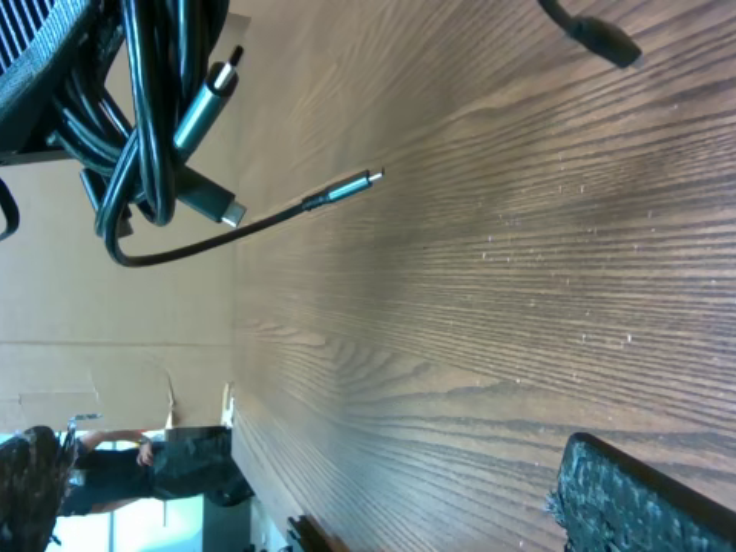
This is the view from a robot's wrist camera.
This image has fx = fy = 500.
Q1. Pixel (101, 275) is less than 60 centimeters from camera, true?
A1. no

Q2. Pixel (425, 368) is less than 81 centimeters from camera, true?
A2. yes

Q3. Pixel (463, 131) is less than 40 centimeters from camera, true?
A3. yes

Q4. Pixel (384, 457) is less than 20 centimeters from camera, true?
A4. no

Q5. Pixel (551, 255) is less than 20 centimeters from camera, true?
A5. no

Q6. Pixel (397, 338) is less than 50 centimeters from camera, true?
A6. yes

